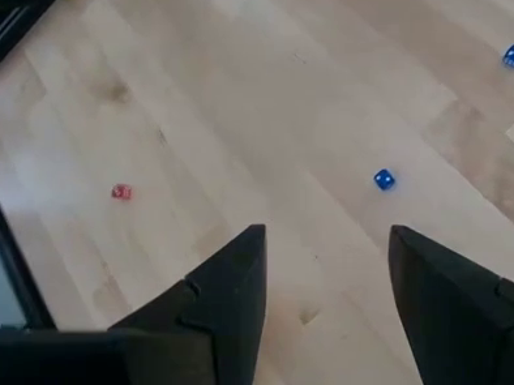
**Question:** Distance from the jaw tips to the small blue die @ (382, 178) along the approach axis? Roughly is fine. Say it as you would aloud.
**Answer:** twenty-five centimetres

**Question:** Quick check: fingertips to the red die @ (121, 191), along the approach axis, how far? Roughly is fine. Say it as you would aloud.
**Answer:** thirty-three centimetres

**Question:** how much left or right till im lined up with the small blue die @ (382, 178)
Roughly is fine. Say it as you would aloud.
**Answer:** right seven centimetres

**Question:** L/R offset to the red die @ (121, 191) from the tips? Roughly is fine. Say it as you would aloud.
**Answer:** left twenty centimetres

